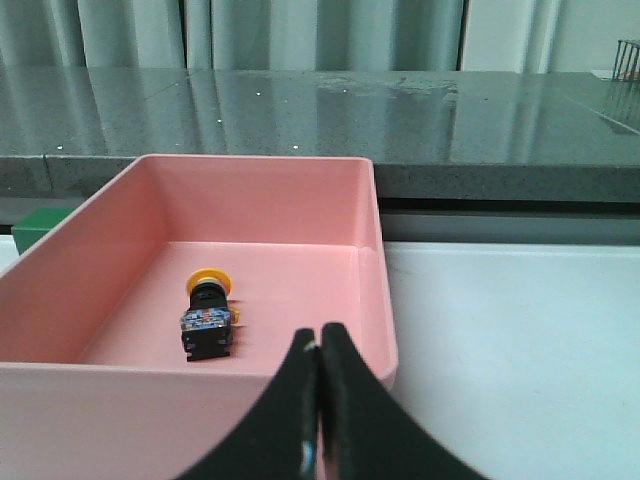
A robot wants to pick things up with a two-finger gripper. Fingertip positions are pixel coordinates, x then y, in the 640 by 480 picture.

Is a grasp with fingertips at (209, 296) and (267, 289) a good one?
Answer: No

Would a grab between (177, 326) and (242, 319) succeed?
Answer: Yes

